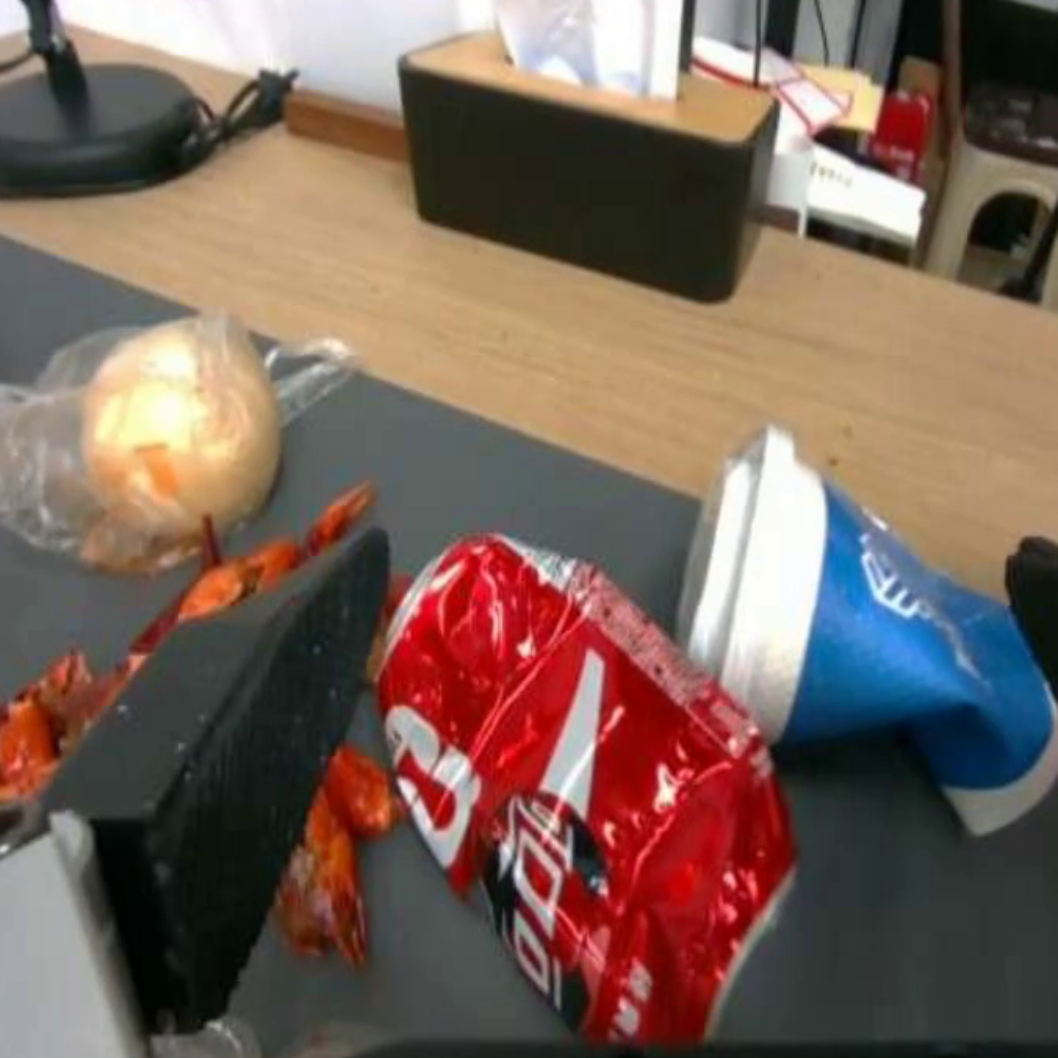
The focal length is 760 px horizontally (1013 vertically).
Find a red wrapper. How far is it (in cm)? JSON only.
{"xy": [584, 772], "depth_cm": 21.7}
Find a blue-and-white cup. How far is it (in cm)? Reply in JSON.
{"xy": [880, 645], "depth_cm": 21.4}
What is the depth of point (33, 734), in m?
0.246
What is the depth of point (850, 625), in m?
0.215
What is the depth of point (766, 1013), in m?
0.219
